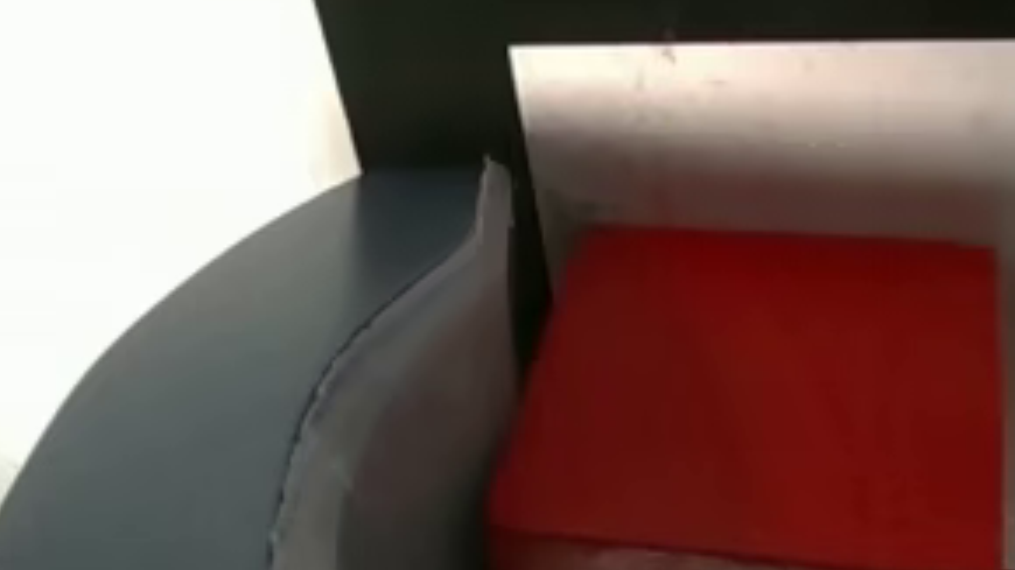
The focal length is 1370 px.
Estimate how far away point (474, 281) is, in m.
0.11
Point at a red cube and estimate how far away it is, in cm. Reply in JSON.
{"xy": [750, 484], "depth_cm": 11.0}
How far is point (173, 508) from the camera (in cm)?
8.4
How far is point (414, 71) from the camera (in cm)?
13.1
